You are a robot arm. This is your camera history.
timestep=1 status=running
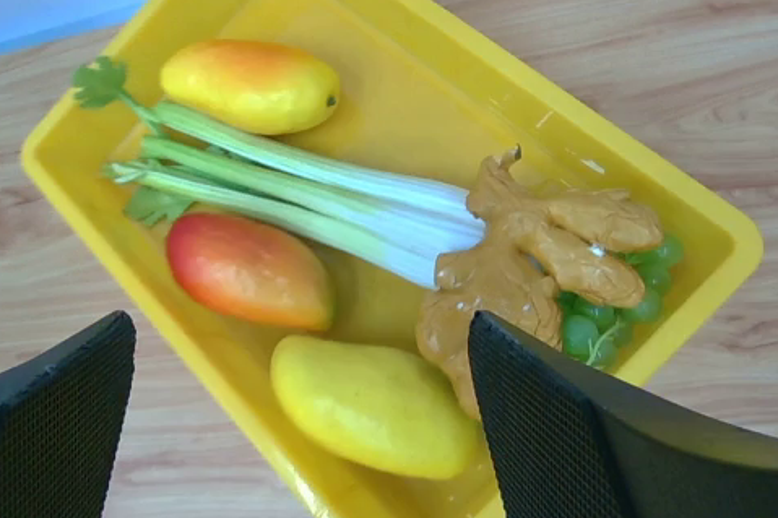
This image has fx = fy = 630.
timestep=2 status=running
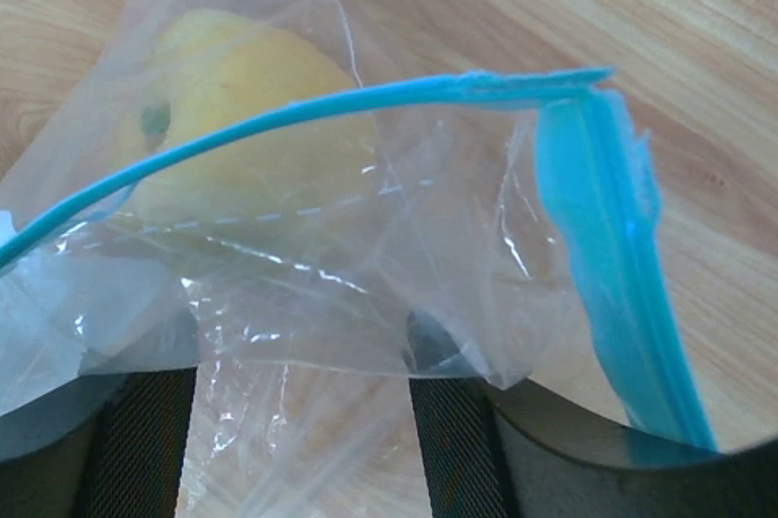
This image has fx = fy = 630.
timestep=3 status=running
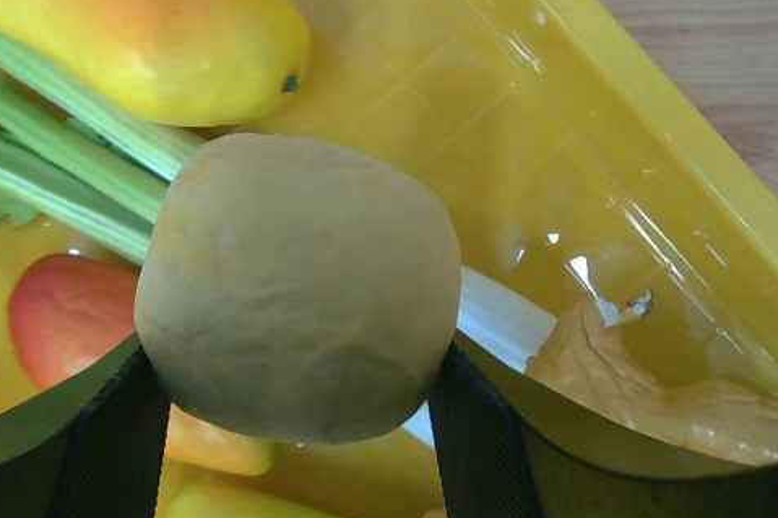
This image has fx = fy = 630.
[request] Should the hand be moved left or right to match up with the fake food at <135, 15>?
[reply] Left.
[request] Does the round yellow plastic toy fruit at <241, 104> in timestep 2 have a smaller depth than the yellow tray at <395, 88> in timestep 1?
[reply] Yes.
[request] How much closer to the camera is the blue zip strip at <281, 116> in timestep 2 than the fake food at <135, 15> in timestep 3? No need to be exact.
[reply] 0.04 m.
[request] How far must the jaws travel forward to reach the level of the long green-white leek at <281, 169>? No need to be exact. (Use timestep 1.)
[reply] 0.22 m.
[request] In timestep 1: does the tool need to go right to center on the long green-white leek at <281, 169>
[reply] No.
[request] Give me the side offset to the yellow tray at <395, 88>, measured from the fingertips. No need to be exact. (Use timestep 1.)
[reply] 0.06 m to the right.
